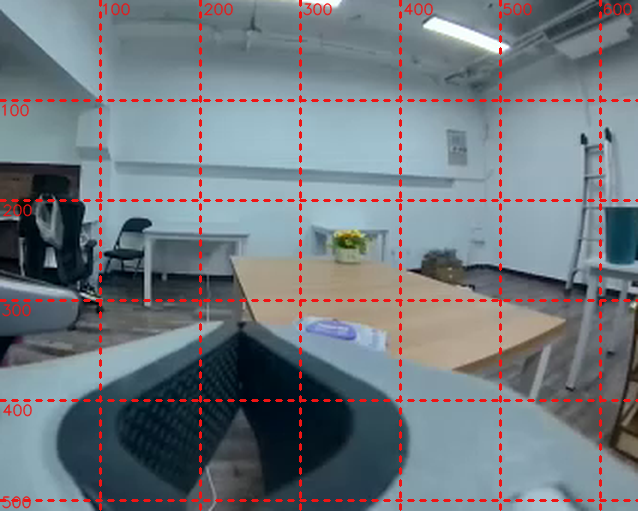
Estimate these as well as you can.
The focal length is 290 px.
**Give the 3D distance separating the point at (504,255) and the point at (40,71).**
6.99 meters

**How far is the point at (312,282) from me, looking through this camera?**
1.15 meters

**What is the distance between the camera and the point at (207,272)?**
3.39 meters

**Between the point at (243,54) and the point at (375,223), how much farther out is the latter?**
1.14 meters

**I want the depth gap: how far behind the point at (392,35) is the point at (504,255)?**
1.19 meters

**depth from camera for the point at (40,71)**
1.95 meters

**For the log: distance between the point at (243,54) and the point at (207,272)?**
2.82 meters

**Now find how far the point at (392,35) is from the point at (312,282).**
3.62 meters

